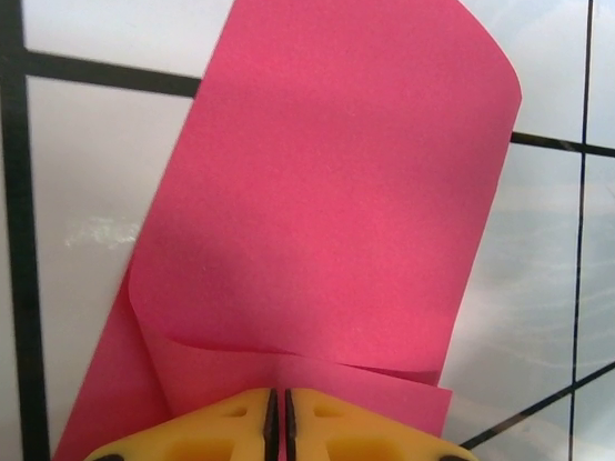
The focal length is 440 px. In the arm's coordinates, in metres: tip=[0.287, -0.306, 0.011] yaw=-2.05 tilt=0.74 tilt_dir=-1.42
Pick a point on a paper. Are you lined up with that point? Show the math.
Paper: at (310, 239)
Where the gripper would land if lowered straight down: (273, 403)
Gap right in the picture ≈ 0.008 m
Gap up in the picture ≈ 0.036 m
Picture right, in the arm's axes = (cos(yaw), sin(yaw)) = (cos(-2.05), sin(-2.05)) = (-0.461, -0.887)
Picture up, in the arm's axes = (-sin(yaw), cos(yaw)) = (0.887, -0.461)
Move = gap right × picture right + gap up × picture up = 0.008 × (-0.461, -0.887) + 0.036 × (0.887, -0.461) = (0.028, -0.024) m
Target = tip + move = (0.287, -0.306) + (0.028, -0.024) = (0.315, -0.330) m
Distance to move = √(0.028² + (-0.024)²) = 0.037 m
Lined up (within 0.02 m)? 0.037 ≥ 0.02, so no
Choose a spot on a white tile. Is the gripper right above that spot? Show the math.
White tile: at (161, 23)
Where the gripper would land if lowered straight down: (273, 403)
Gap right in the picture ≈ -0.025 m
Gap up in the picture ≈ 0.075 m
Picture right, in the arm's axes = (cos(yaw), sin(yaw)) = (cos(-2.05), sin(-2.05)) = (-0.461, -0.887)
Picture up, in the arm's axes = (-sin(yaw), cos(yaw)) = (0.887, -0.461)
Move = gap right × picture right + gap up × picture up = -0.025 × (-0.461, -0.887) + 0.075 × (0.887, -0.461) = (0.078, -0.012) m
Target = tip + move = (0.287, -0.306) + (0.078, -0.012) = (0.365, -0.318) m
Distance to move = √(0.078² + (-0.012)²) = 0.079 m
Lined up (within 0.02 m)? 0.079 ≥ 0.02, so no
